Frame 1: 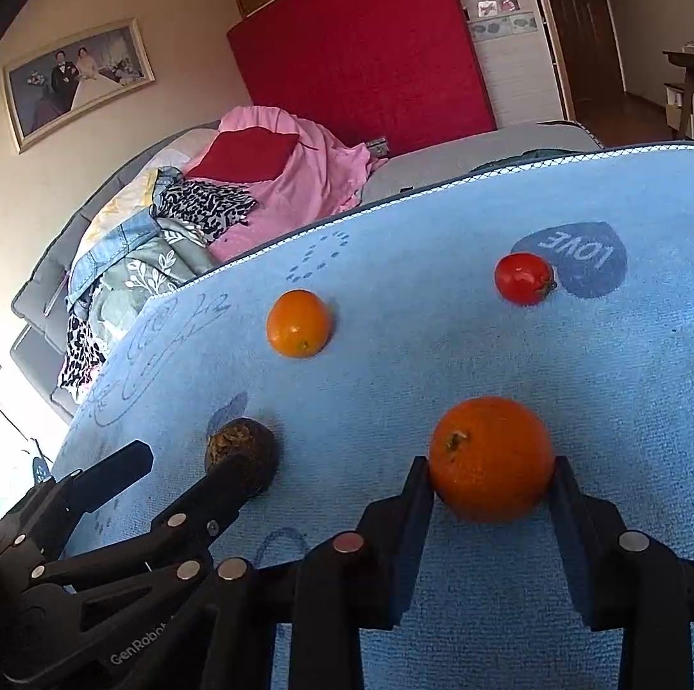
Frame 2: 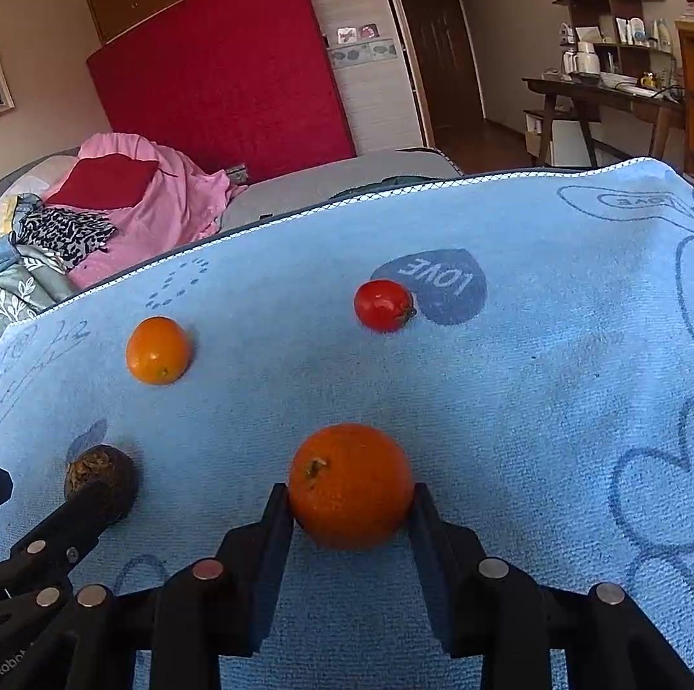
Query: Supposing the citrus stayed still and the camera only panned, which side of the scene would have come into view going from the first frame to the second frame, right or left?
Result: Right
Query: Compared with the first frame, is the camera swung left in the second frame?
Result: No
